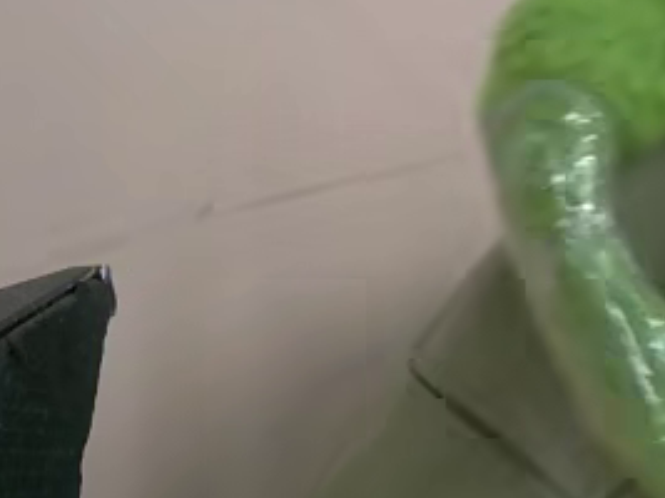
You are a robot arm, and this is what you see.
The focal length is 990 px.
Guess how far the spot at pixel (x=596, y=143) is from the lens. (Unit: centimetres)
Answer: 11.8 centimeters.
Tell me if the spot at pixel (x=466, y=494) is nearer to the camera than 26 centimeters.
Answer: Yes.
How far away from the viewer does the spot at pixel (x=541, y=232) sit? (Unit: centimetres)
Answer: 11.9 centimeters.
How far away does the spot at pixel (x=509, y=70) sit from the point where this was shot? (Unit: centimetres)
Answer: 12.3 centimeters.
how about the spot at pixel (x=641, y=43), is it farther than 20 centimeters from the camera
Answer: No.
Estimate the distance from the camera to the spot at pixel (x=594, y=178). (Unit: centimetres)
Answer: 11.8 centimeters.
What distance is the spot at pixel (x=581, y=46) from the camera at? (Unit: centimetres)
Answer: 11.9 centimeters.
